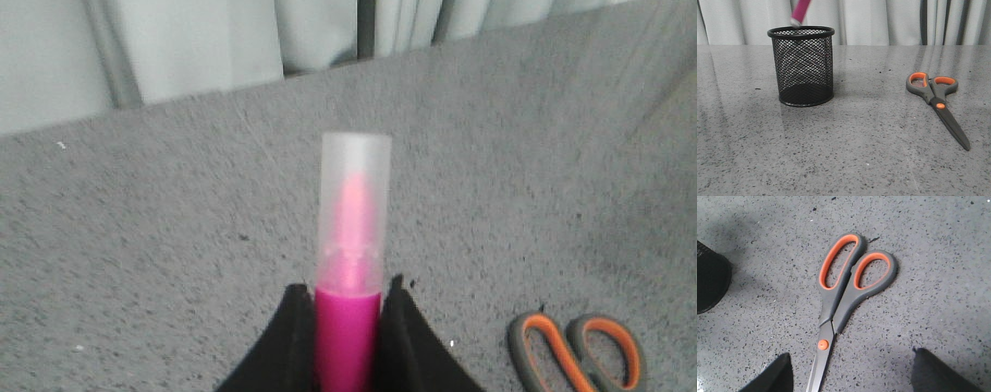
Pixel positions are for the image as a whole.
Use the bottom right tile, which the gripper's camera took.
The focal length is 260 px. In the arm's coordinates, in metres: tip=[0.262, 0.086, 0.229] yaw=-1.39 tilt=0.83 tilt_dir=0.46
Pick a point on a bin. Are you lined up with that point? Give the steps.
Bin: at (702, 280)
Spot straight below the gripper: (895, 391)
Error right in the picture: about -0.201 m
Error up in the picture: about 0.127 m
Picture right, in the arm's axes = (cos(yaw), sin(yaw)) = (cos(-1.39), sin(-1.39)) = (0.180, -0.984)
Picture up, in the arm's axes = (-sin(yaw), cos(yaw)) = (0.984, 0.180)
Move = error right * picture right + error up * picture up = -0.201 * (0.180, -0.984) + 0.127 * (0.984, 0.180) = (0.089, 0.221) m
Goal = tip + move = (0.262, 0.086) + (0.089, 0.221) = (0.351, 0.307) m
Length of the move = sqrt(0.089^2 + 0.221^2) = 0.238 m
Lined up (within 0.02 m)? 0.238 >= 0.02, so no
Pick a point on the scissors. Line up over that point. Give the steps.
Scissors: at (836, 316)
Spot straight below the gripper: (895, 391)
Error right in the picture: about -0.048 m
Error up in the picture: about 0.070 m
Picture right, in the arm's axes = (cos(yaw), sin(yaw)) = (cos(-1.39), sin(-1.39)) = (0.180, -0.984)
Picture up, in the arm's axes = (-sin(yaw), cos(yaw)) = (0.984, 0.180)
Move = error right * picture right + error up * picture up = -0.048 * (0.180, -0.984) + 0.070 * (0.984, 0.180) = (0.060, 0.060) m
Goal = tip + move = (0.262, 0.086) + (0.060, 0.060) = (0.322, 0.146) m
Length of the move = sqrt(0.060^2 + 0.060^2) = 0.085 m
Lined up before moving (within 0.02 m)? 0.085 >= 0.02, so no
